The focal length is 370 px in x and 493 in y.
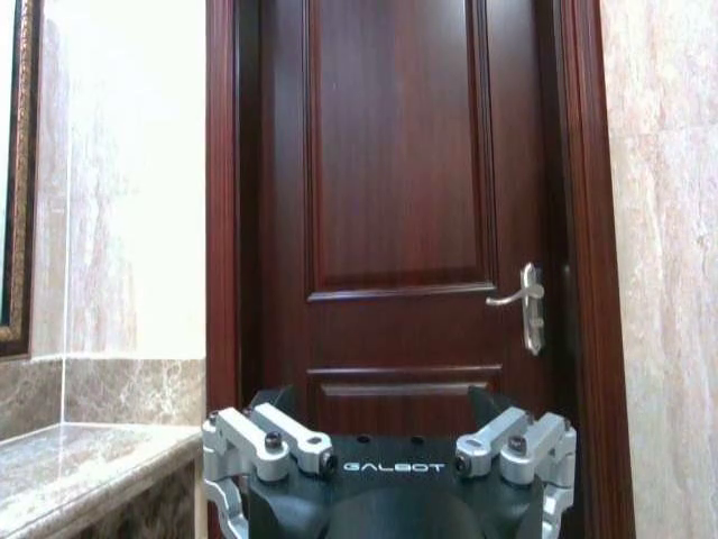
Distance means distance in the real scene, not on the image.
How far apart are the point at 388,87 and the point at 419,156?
5.83 inches

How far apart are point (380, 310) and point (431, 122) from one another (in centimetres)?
34.2

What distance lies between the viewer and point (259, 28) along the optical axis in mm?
926

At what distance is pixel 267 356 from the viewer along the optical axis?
0.879 meters

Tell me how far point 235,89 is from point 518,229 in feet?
2.200

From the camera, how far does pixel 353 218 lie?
34.08 inches

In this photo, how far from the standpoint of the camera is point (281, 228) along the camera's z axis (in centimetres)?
89.3

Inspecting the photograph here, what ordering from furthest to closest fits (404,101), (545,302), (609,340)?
(404,101), (545,302), (609,340)

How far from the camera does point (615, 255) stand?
25.86 inches

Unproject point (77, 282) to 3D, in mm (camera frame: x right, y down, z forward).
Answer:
(-672, 17, 857)

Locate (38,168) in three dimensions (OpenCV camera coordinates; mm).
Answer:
(-735, -176, 825)

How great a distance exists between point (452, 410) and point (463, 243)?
0.275m

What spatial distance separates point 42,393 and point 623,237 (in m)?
1.189

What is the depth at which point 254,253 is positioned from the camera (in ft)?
2.827

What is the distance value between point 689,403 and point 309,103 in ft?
2.911

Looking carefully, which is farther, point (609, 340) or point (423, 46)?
point (423, 46)

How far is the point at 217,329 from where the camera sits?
78.7 centimetres

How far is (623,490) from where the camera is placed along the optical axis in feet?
2.069

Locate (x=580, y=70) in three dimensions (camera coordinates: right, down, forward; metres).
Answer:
(0.415, -0.291, 0.699)

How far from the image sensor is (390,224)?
84.7 cm

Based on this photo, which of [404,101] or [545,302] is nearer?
[545,302]

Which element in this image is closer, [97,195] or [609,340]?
[609,340]

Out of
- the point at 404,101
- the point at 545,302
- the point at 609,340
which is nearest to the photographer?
the point at 609,340
